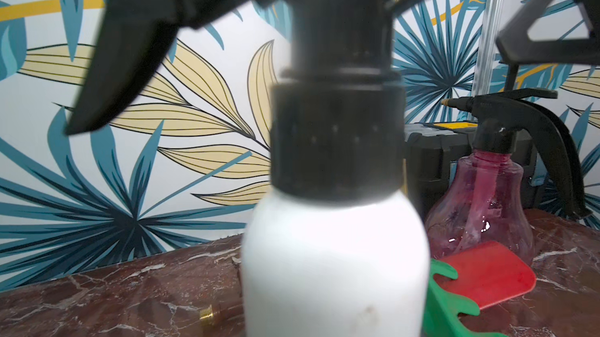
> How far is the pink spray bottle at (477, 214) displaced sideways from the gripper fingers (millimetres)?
205 millimetres right
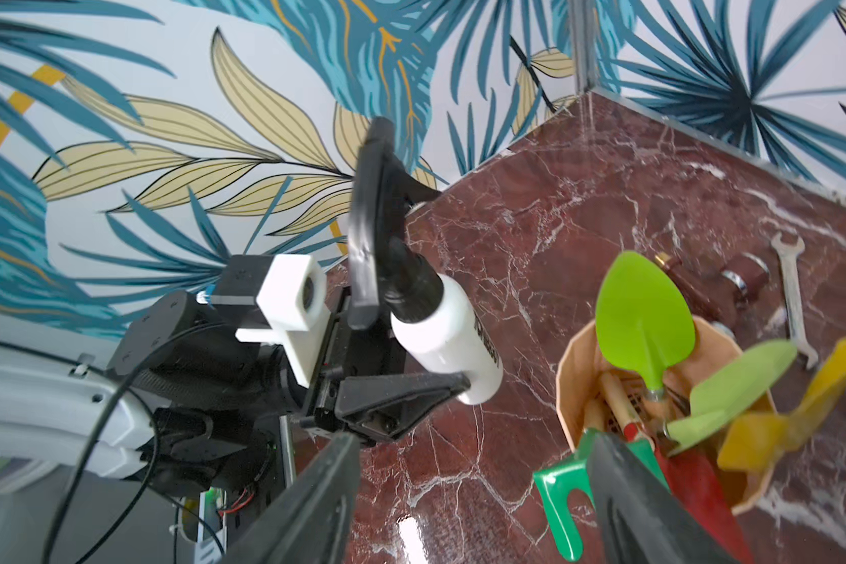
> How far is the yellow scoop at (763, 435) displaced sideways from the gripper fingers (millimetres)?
133 millimetres right
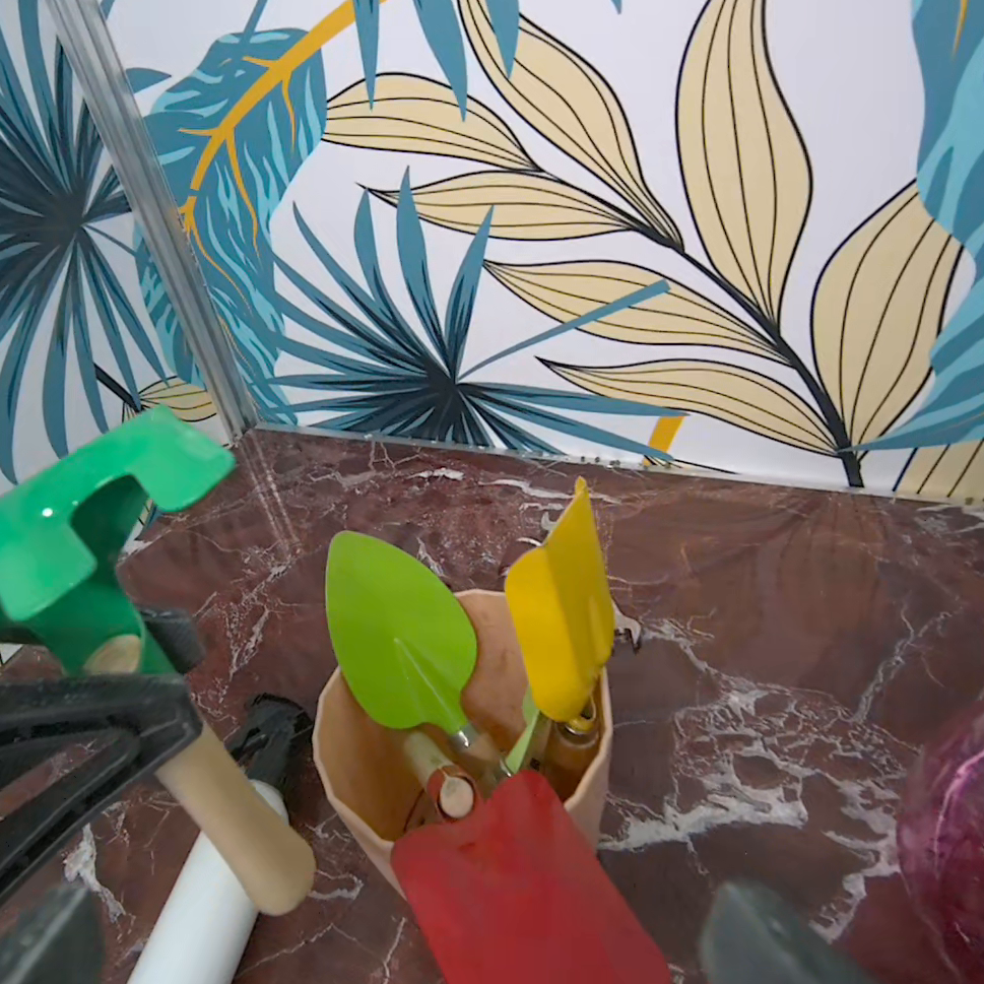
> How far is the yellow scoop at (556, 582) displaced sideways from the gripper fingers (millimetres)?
56 millimetres right
